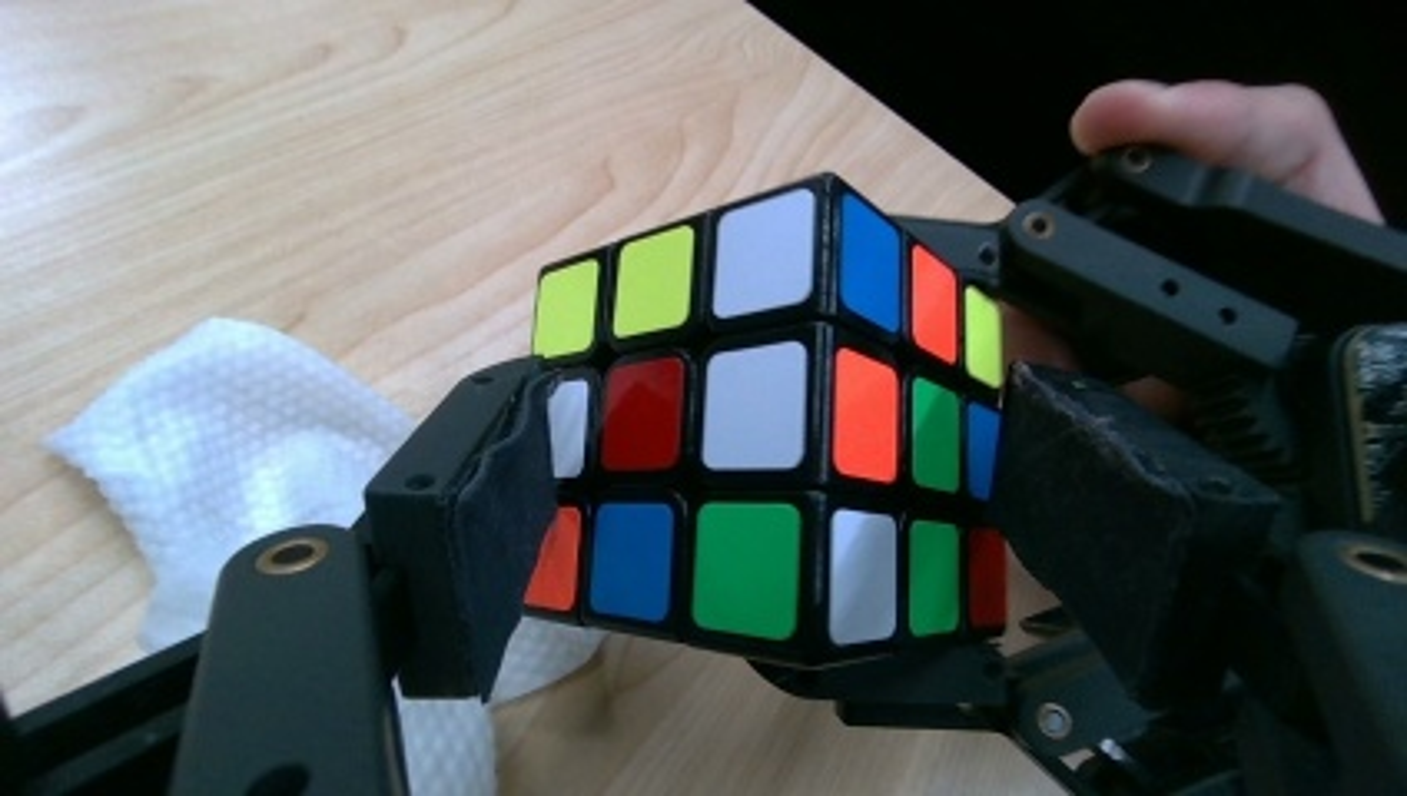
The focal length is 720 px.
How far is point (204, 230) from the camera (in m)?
0.20
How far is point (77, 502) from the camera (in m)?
0.15
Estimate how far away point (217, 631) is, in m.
0.06
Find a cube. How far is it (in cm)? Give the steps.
Pixel: (768, 343)
Edges: (764, 194), (764, 658)
Apparent size = 658 - 194 = 464 px
Physical size ≈ 6.0 cm
Depth = focal length · physical size / apparent size = 720 · 6.0 / 464 = 9.3 cm
